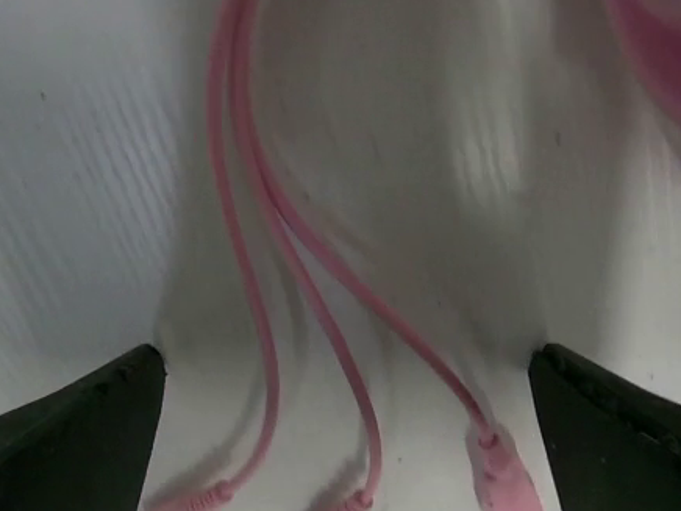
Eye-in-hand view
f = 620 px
<question>At what distance from the camera does point x=636, y=214 appear?
[A] 39.9 cm
[B] 22.7 cm
[C] 12.9 cm</question>
<answer>C</answer>
<question>Given point x=416, y=291 and point x=630, y=100, return the one farther from the camera.
[A] point x=416, y=291
[B] point x=630, y=100</question>
<answer>A</answer>
<question>What distance is there between point x=550, y=266 and point x=416, y=291?
[A] 1.6 cm
[B] 3.0 cm</question>
<answer>B</answer>
